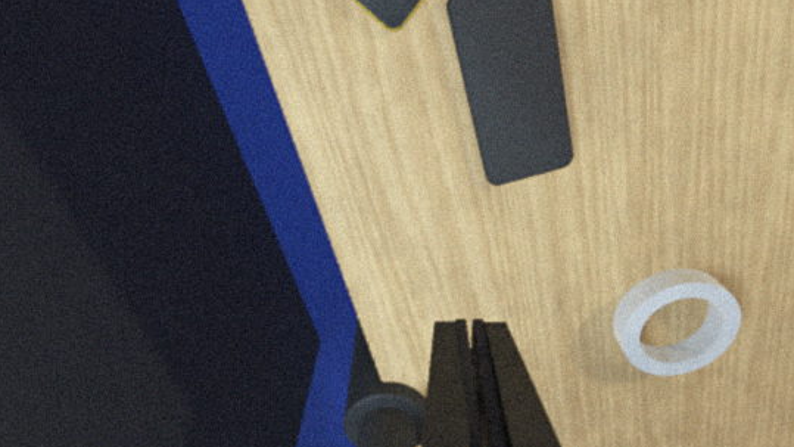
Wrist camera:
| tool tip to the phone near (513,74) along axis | 288 millimetres |
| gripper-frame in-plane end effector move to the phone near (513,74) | right 57 millimetres, then up 5 millimetres |
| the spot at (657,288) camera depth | 431 millimetres |
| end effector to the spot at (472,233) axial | 296 millimetres |
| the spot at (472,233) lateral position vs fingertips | right 34 millimetres |
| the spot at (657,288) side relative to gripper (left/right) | right |
